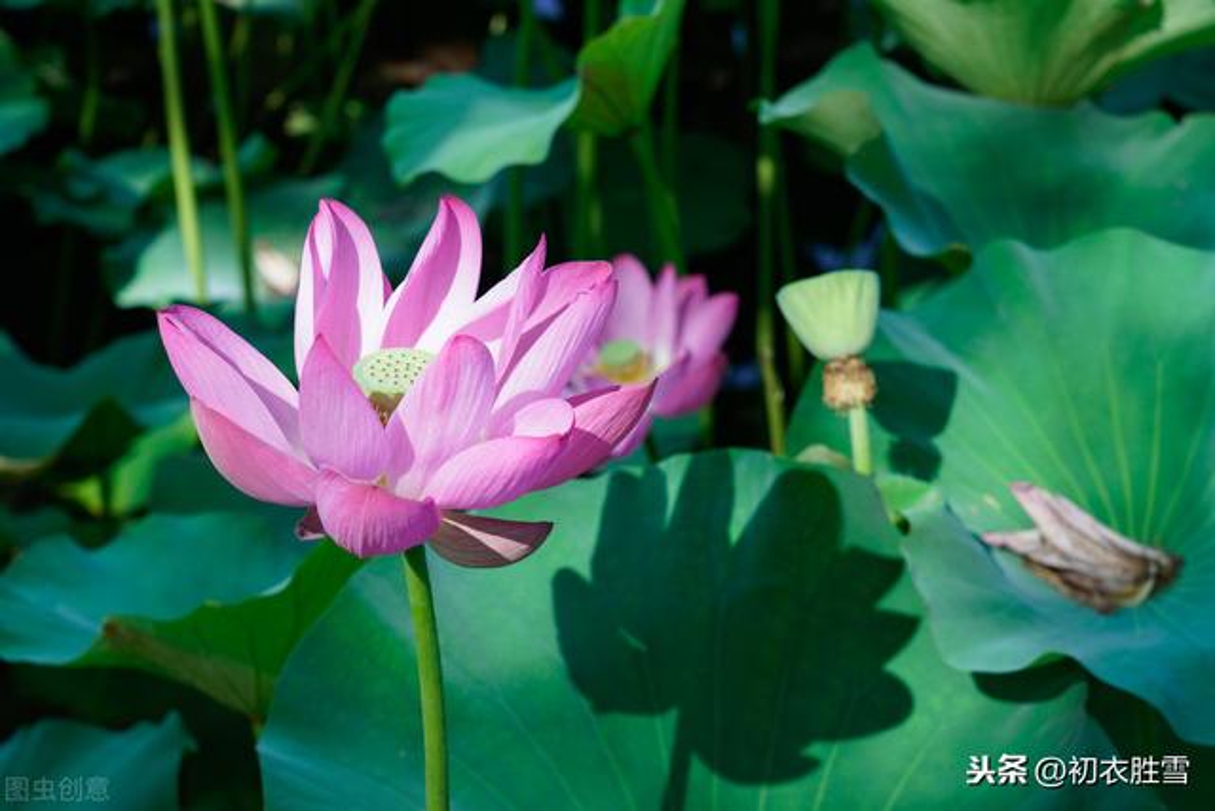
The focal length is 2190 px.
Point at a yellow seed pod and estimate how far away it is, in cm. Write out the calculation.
Position in the image: (832, 312)
Edge pixels: (785, 316), (876, 308)
Size in pixels = √((876 - 785)² + (316 - 308)²) = 91 px
Actual size ≈ 4.3 cm
Depth = focal length × actual size / size in pixels = 2190 × 4.3 / 91 = 103.5 cm
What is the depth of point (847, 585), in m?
1.02
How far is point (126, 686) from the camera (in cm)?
142.0
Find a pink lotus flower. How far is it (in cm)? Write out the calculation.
Position in the image: (411, 392)
Edge pixels: (190, 403), (650, 388)
Size in pixels = √((650 - 190)² + (403 - 388)²) = 460 px
Actual size ≈ 17.0 cm
Depth = focal length × actual size / size in pixels = 2190 × 17.0 / 460 = 80.9 cm
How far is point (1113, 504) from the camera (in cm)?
112.7
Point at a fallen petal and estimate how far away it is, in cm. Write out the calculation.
Position in the image: (1084, 553)
Edge pixels: (988, 532), (1160, 587)
Size in pixels = √((1160 - 988)² + (587 - 532)²) = 181 px
Actual size ≈ 8.9 cm
Depth = focal length × actual size / size in pixels = 2190 × 8.9 / 181 = 107.7 cm
